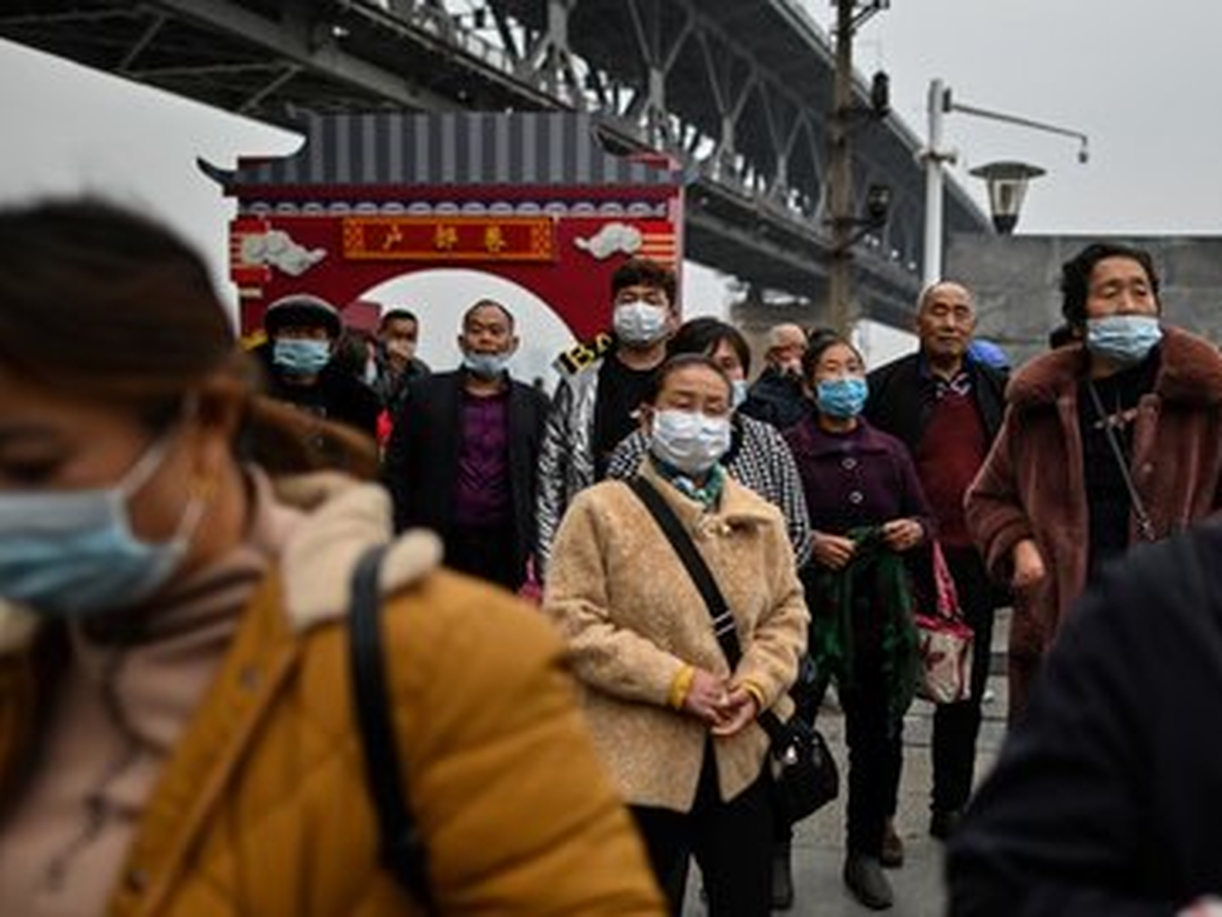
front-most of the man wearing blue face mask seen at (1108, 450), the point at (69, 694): The point at (69, 694).
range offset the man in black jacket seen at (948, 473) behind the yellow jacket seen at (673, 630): 157cm.
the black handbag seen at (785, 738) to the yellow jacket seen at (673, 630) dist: 34cm.
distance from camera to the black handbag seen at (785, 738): 349cm.
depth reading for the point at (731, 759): 336cm.
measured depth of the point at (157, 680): 198cm.
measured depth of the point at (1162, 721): 186cm.
